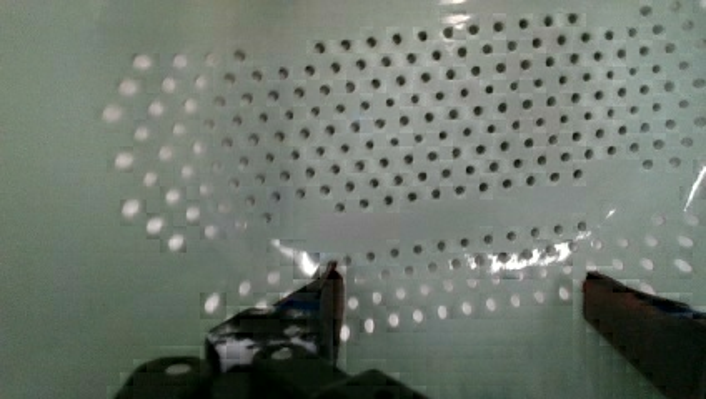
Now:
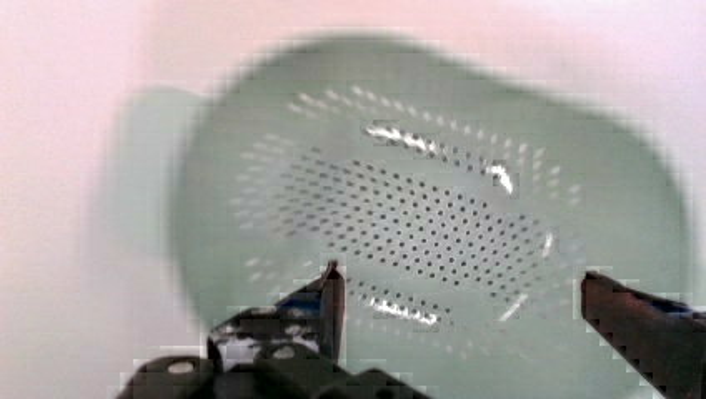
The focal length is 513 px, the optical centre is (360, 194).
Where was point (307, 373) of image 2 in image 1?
on the gripper
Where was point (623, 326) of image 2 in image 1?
on the gripper
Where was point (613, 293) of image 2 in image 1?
on the gripper
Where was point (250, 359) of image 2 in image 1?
on the gripper
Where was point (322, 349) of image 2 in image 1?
on the gripper
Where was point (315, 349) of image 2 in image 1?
on the gripper
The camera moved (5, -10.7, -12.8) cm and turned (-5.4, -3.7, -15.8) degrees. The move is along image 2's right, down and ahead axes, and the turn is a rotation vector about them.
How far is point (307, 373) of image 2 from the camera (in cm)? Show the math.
Same point in image 1: it moves with the camera, so can't triangulate
Estimated depth ≈ 9.7 cm
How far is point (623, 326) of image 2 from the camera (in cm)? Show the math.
Same point in image 1: it moves with the camera, so can't triangulate
Estimated depth ≈ 14.7 cm
